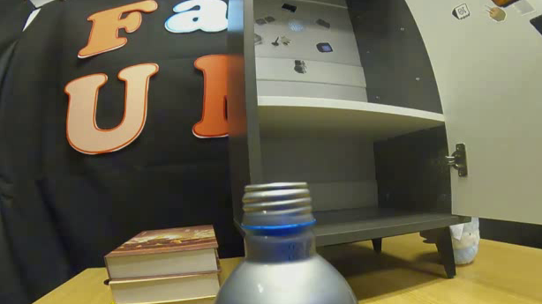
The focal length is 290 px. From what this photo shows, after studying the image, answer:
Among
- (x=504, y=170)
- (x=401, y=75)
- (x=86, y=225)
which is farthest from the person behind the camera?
(x=86, y=225)

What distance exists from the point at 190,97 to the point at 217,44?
0.819 ft

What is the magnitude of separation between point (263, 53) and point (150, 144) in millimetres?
424

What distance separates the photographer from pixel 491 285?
0.341 meters

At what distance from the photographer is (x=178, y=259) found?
375 millimetres

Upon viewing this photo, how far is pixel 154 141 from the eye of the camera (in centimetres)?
78.0

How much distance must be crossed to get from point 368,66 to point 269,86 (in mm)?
283

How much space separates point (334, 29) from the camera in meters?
0.783

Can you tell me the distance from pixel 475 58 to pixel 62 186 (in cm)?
109.0

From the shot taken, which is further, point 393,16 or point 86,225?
point 86,225

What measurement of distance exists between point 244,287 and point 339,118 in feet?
1.305

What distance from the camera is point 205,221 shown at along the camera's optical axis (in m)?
0.760

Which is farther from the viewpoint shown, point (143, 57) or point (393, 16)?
point (143, 57)

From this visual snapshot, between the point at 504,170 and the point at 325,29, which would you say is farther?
the point at 325,29

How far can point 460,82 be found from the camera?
40.8cm

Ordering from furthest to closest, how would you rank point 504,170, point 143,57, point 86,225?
point 143,57
point 86,225
point 504,170

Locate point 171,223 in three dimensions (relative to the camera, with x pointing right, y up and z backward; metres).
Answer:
(-0.286, -0.220, -0.745)

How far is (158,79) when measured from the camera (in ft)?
2.718

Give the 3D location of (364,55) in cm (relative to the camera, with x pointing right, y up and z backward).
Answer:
(25.8, 32.9, -74.9)

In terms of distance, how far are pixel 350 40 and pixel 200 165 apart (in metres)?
0.617

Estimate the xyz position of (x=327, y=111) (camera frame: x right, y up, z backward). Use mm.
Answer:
(80, 69, -404)

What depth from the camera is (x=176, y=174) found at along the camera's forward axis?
2.533 feet

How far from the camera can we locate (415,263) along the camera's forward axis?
52.8 cm
